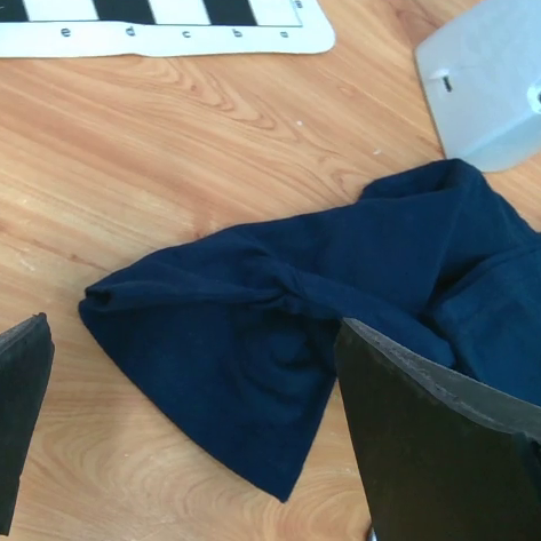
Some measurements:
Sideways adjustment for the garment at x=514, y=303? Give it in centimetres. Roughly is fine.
Right 19 cm
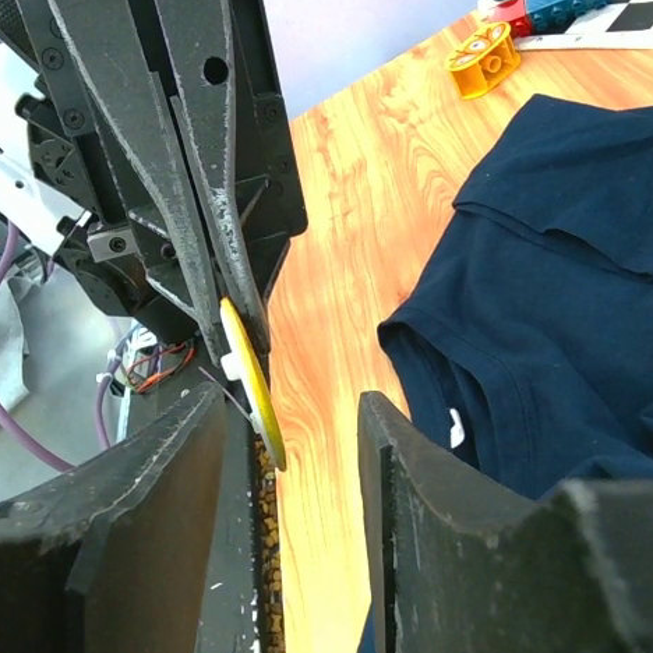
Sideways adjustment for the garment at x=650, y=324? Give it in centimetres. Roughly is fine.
Right 18 cm
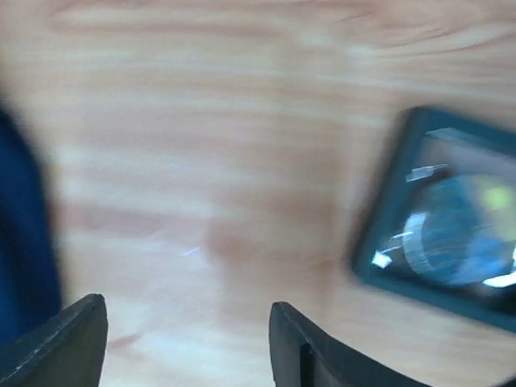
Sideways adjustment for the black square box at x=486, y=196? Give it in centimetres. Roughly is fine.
Right 11 cm
